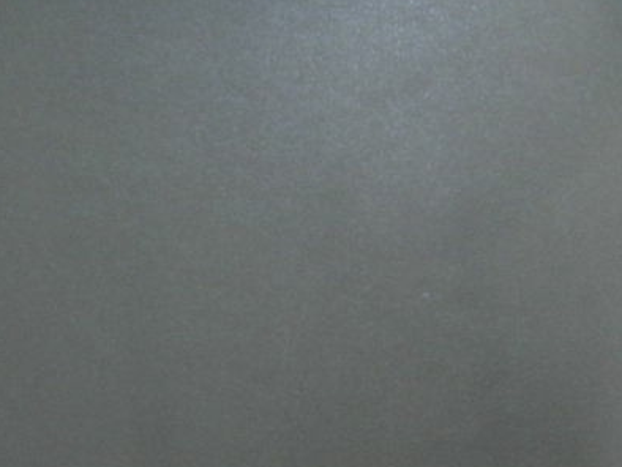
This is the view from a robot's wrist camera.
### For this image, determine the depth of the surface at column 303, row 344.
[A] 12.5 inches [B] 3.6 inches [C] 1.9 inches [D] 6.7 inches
D

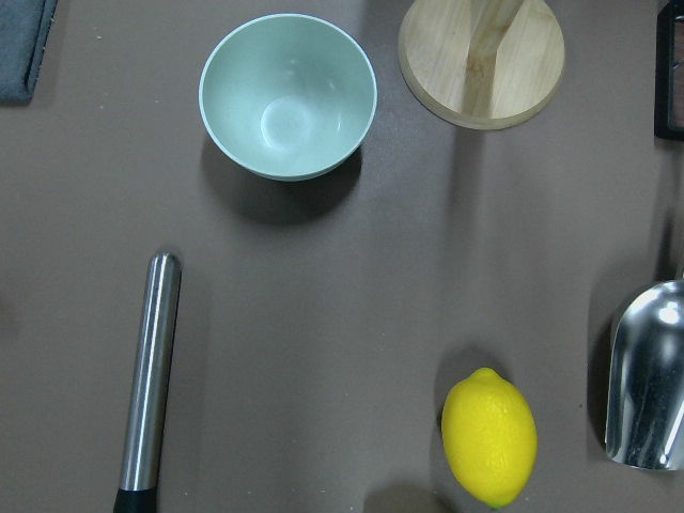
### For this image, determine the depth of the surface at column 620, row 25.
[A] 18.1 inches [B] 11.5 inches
A

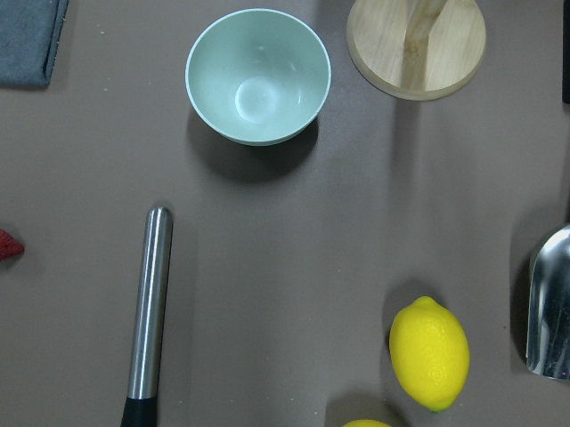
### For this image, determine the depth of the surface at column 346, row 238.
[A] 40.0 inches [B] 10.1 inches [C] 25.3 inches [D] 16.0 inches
D

